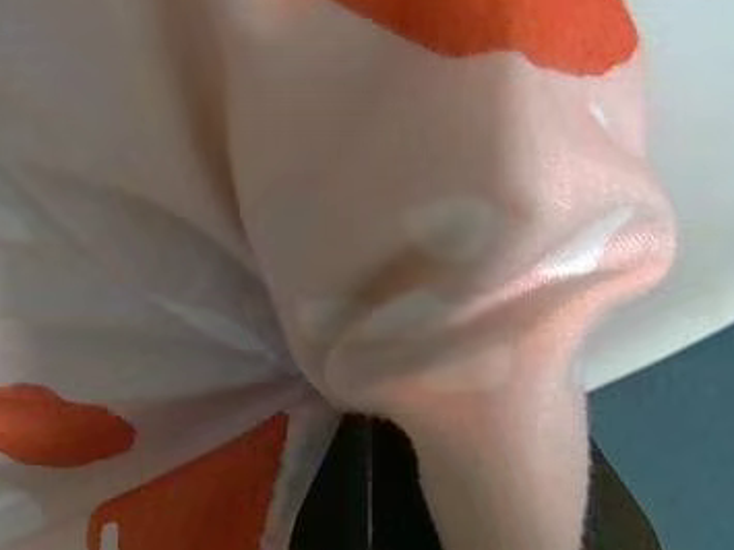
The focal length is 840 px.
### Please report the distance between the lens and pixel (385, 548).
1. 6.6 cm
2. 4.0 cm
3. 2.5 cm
1.

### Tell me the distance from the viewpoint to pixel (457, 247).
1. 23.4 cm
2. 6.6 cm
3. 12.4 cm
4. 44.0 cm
2.

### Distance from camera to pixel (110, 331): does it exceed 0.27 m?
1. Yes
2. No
2.

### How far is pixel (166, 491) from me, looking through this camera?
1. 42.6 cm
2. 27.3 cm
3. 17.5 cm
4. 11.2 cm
4.

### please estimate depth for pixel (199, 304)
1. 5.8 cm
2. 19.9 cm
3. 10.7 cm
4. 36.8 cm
3.

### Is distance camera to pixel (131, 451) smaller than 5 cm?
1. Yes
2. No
2.

